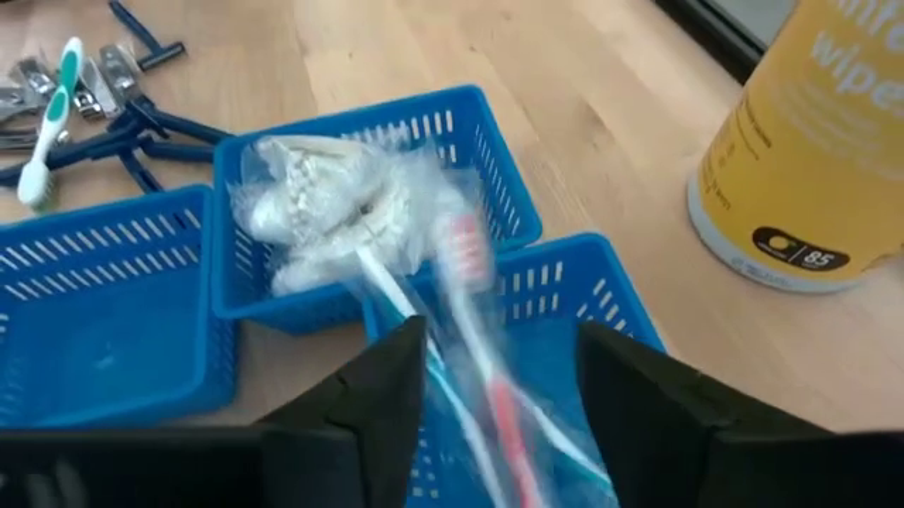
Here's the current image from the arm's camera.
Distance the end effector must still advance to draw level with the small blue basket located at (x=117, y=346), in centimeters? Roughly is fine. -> 12
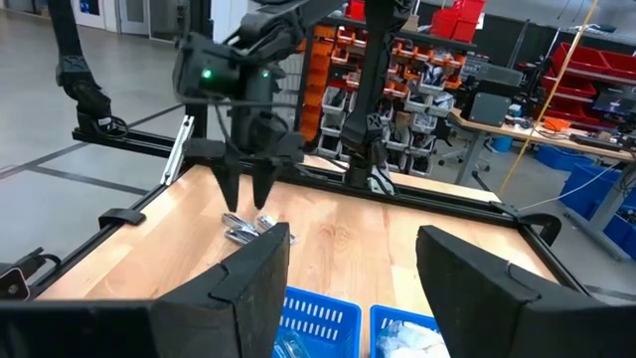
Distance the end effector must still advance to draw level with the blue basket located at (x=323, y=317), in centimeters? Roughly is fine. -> 18
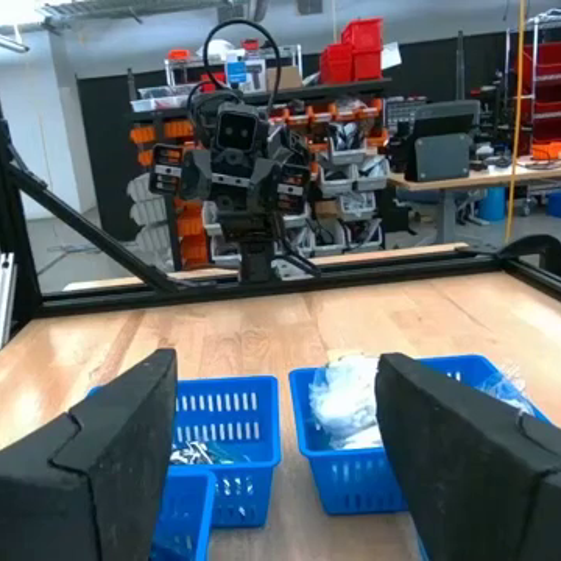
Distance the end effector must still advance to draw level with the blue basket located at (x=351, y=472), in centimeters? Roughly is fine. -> 15
